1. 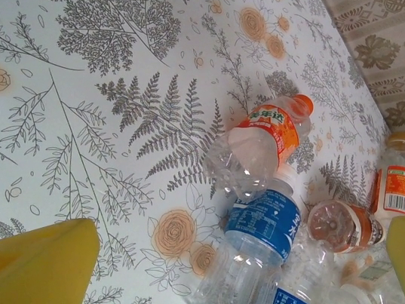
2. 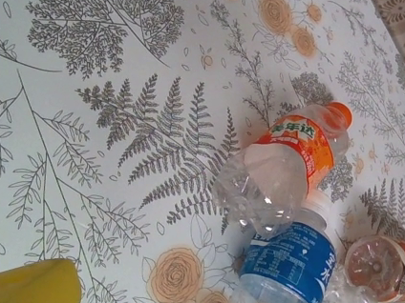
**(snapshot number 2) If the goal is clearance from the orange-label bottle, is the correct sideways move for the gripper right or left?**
left

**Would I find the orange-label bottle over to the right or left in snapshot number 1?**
right

